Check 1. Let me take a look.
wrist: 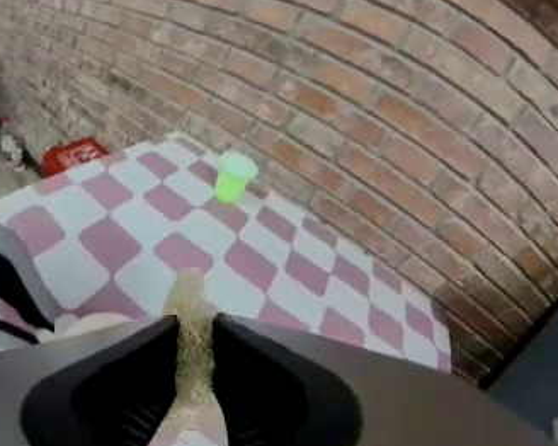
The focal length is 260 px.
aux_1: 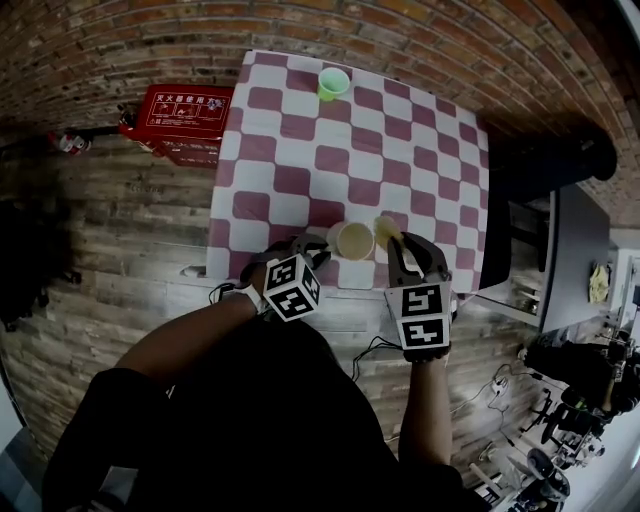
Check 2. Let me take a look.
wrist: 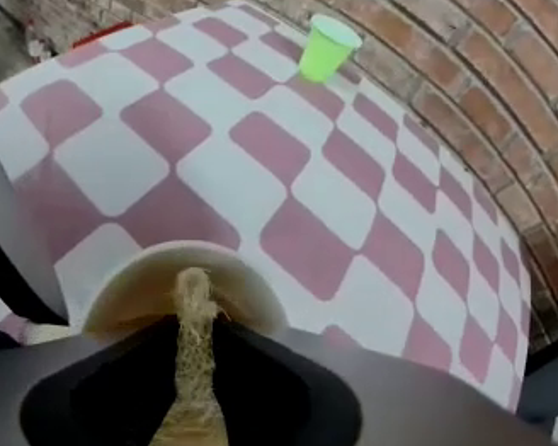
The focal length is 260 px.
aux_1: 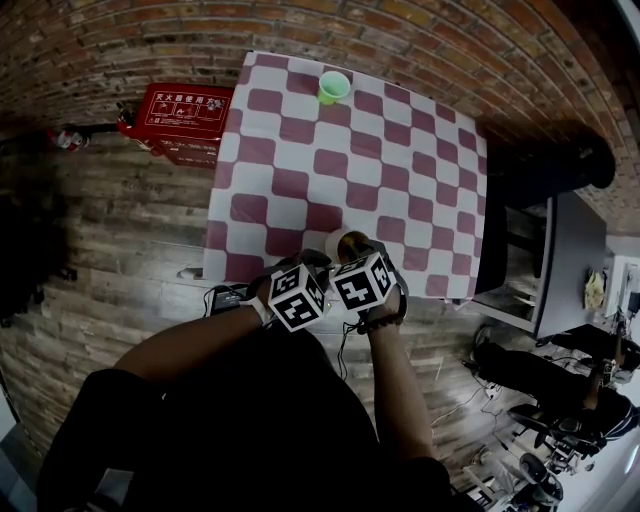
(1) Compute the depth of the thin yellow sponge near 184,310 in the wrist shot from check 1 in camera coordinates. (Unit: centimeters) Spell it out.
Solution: eleven centimetres
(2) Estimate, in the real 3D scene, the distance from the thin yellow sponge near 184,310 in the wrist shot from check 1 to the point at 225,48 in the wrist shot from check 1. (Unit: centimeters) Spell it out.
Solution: fifty-six centimetres
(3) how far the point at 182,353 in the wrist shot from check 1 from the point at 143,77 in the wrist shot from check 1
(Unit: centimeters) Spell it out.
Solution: seventy-two centimetres
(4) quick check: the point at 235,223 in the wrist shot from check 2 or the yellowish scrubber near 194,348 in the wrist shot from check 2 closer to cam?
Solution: the yellowish scrubber near 194,348 in the wrist shot from check 2
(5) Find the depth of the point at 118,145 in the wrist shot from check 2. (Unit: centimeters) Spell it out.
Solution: nineteen centimetres
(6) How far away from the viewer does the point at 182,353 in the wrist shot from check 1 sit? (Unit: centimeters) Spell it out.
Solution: ten centimetres
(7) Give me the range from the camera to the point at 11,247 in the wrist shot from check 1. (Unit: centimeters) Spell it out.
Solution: thirteen centimetres
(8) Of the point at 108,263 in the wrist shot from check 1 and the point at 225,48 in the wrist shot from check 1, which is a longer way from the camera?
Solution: the point at 225,48 in the wrist shot from check 1
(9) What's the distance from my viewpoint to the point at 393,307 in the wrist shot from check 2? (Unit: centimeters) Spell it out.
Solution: twenty-six centimetres
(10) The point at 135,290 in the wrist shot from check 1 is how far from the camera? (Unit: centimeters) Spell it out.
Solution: twenty-nine centimetres
